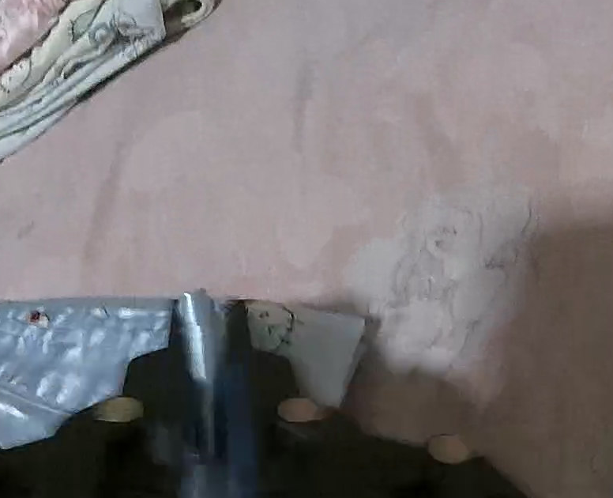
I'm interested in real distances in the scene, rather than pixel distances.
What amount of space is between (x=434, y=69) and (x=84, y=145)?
0.26 meters

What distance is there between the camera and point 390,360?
0.14 metres

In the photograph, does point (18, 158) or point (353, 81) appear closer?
point (353, 81)

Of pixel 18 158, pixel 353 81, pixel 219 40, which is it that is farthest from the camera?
pixel 18 158

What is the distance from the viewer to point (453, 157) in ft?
0.56

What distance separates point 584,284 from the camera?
0.398 feet

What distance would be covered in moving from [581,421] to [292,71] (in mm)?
218

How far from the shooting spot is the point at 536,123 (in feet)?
0.52

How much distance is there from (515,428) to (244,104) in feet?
0.69

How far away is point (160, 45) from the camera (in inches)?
14.77

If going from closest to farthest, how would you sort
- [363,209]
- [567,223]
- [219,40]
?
[567,223], [363,209], [219,40]

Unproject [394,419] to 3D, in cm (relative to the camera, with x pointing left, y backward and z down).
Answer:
(-2.6, -12.9, 4.7)

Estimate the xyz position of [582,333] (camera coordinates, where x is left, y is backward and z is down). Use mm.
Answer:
(-76, -115, 24)

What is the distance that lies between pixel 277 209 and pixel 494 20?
5.27 inches

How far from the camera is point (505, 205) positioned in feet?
0.49

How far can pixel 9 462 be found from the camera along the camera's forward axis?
0.06m

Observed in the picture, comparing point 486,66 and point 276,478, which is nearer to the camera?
point 276,478

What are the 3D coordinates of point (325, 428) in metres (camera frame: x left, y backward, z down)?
(-0.004, -0.081, 0.031)

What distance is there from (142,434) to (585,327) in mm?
111

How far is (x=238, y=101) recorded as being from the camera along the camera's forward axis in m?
0.26

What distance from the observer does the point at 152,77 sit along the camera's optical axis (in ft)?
1.13

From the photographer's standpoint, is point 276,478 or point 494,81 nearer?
point 276,478

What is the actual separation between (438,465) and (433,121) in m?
0.14
